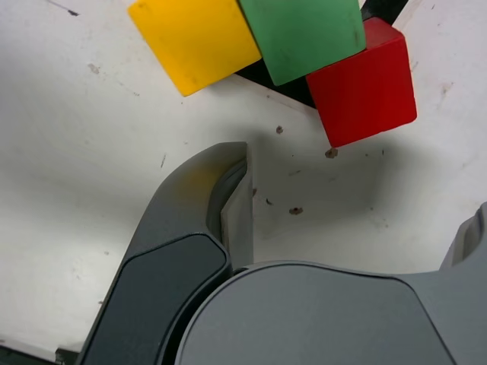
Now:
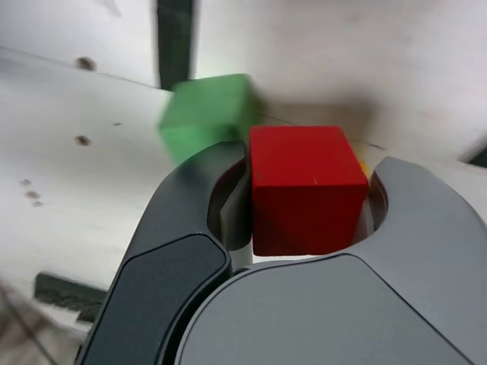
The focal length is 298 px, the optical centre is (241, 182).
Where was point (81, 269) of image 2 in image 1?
out of view
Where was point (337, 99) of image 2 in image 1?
out of view
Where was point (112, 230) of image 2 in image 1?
out of view
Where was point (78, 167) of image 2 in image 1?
out of view
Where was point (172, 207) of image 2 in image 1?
on the gripper
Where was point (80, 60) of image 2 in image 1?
out of view
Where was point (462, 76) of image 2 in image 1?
out of view
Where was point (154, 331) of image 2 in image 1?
on the gripper
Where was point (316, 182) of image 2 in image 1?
moved
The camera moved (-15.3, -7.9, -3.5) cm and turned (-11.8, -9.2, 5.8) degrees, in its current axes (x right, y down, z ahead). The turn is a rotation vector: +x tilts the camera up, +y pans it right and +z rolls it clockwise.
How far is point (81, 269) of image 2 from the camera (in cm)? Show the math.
Same point in image 1: out of view, so can't triangulate
Depth ~ 41.5 cm
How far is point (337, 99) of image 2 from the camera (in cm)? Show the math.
Same point in image 1: out of view, so can't triangulate
Depth ~ 16.0 cm
